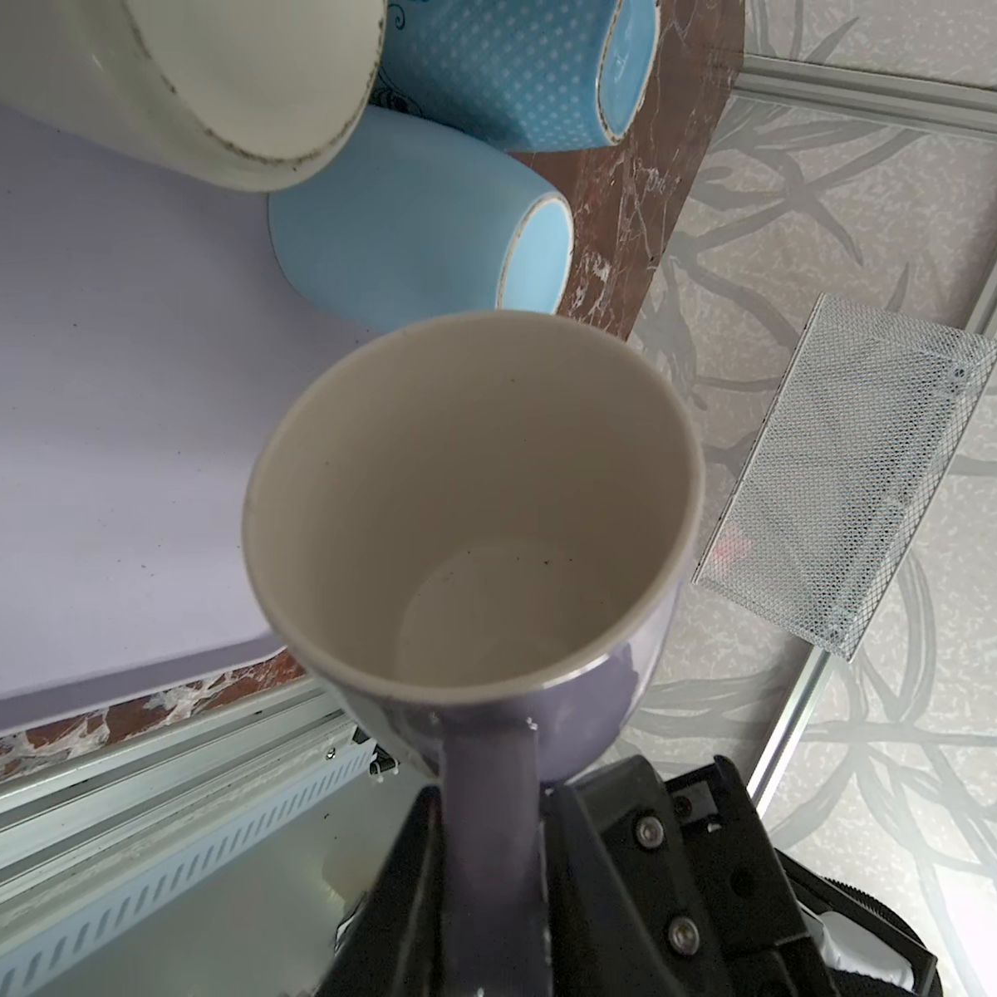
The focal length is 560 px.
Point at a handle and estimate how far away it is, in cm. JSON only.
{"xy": [497, 922], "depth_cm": 7.3}
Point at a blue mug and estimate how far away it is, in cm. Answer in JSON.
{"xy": [530, 74], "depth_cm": 20.2}
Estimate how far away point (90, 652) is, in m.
0.231
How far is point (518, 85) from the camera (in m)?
0.206
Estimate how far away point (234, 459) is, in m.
0.257
